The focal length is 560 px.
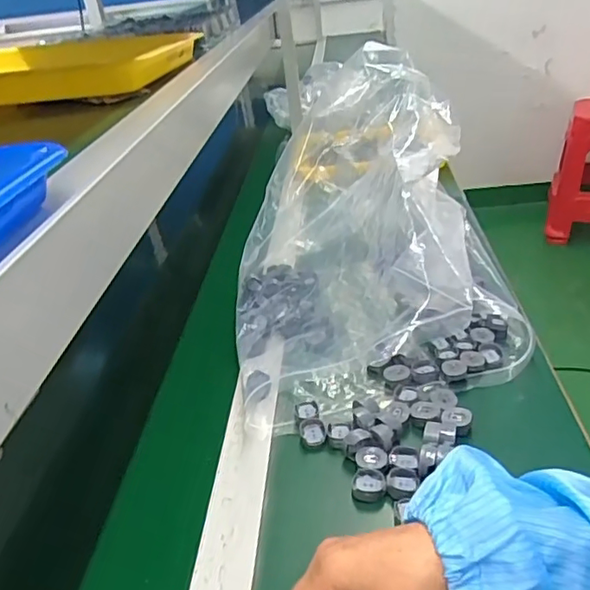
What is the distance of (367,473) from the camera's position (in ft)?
1.626

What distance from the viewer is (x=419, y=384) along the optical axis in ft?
1.955

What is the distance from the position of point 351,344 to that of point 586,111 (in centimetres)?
181.4

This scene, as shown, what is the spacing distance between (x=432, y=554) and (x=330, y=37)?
273.3 centimetres

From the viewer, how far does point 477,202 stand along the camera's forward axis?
98.38 inches

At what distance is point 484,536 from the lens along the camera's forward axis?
0.333m

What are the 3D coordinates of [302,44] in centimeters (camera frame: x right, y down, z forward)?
(3.5, -117.9, 265.4)

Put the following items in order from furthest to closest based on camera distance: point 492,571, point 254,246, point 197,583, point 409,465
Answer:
point 254,246, point 409,465, point 197,583, point 492,571

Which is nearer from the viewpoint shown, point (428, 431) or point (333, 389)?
point (428, 431)

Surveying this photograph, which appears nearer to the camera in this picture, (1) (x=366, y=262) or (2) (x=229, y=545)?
(2) (x=229, y=545)

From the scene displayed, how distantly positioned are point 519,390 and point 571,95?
2150 mm

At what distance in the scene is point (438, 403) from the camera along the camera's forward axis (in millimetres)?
555

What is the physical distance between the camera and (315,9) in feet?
8.694

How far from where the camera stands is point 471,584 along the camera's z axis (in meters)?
0.333

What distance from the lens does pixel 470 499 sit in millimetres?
347

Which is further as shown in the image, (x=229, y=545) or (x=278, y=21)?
(x=278, y=21)

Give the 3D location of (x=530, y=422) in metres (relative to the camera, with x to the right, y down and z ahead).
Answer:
(0.228, 0.123, 0.544)

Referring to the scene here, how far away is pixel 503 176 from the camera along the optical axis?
2446mm

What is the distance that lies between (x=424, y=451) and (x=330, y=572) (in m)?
0.191

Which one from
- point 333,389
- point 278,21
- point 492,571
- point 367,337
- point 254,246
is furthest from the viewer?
point 278,21

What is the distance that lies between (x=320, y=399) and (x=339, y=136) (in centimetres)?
40.6

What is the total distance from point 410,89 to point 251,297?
38.2cm

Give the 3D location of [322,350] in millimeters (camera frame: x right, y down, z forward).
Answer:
(32, 65, 660)
